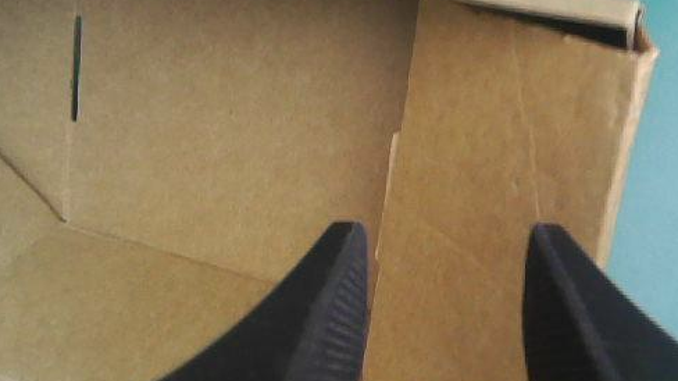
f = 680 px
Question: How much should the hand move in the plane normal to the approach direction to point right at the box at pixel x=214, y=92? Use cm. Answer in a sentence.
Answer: It's 11.5 cm to the left and 5.1 cm down.

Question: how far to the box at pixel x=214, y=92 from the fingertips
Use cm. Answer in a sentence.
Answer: The fingertips are 25.5 cm from the box.

